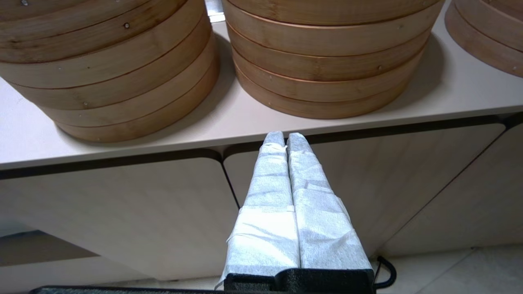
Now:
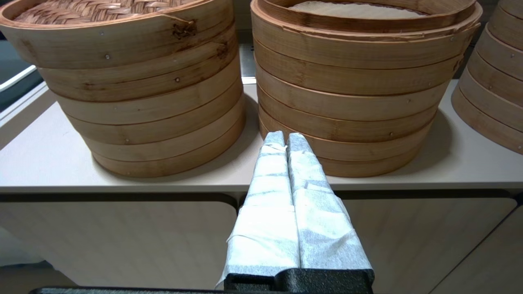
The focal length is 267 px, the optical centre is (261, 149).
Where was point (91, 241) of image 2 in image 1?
[79, 209]
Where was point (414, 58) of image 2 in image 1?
out of view
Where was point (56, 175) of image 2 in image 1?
[19, 149]
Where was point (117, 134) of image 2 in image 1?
[72, 99]
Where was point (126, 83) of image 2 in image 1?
[63, 37]
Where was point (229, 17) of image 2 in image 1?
out of view
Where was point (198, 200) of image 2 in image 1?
[179, 159]
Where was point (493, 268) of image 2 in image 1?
[474, 189]
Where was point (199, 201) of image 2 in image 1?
[180, 160]
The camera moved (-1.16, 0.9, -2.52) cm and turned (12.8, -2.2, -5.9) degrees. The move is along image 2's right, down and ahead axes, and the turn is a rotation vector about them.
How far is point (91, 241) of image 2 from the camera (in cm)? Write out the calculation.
Same point in image 1: (79, 209)
Lens distortion: small
Corrected for the turn = (79, 209) rotated by (-12.8, 2.2, 5.9) degrees = (73, 253)
Shift in x = 73 - 91 = -18 px
Pixels from centre = 73 - 261 = -188 px
Depth = (focal length * move right - pixels from centre * move ahead) / shift = (267 * (-1.16) - (-188) * (-2.52)) / (-18) = (-309.72 - 473.76) / (-18) = -783.48 / (-18) = 43.5 cm
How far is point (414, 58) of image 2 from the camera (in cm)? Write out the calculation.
Same point in image 1: out of view, so can't triangulate
Depth by eye ≈ 25.0 cm
